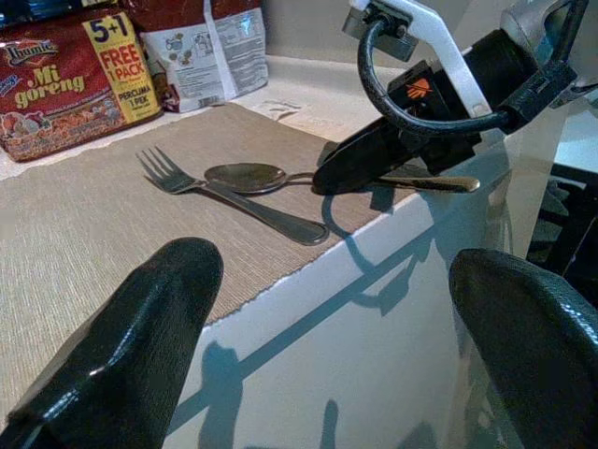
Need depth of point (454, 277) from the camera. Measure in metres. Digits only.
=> 0.10
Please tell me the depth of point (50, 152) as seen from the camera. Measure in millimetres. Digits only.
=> 420
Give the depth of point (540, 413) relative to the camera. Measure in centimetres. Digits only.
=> 7
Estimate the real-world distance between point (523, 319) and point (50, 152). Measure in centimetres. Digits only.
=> 48
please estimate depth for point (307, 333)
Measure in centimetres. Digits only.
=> 26
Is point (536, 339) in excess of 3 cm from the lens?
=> Yes.
